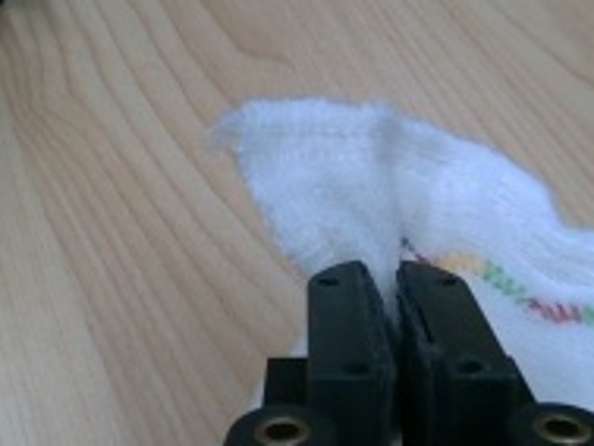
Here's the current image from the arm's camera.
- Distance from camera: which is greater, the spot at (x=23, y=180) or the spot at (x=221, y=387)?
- the spot at (x=23, y=180)
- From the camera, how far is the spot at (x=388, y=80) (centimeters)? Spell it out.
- twenty-two centimetres
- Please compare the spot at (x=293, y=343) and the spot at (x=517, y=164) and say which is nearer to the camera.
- the spot at (x=293, y=343)
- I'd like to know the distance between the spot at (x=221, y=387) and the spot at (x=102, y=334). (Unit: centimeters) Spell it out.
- three centimetres
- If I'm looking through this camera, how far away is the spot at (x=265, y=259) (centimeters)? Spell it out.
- eighteen centimetres
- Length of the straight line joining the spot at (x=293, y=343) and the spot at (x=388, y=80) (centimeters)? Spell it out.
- ten centimetres
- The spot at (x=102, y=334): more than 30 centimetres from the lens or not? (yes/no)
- no
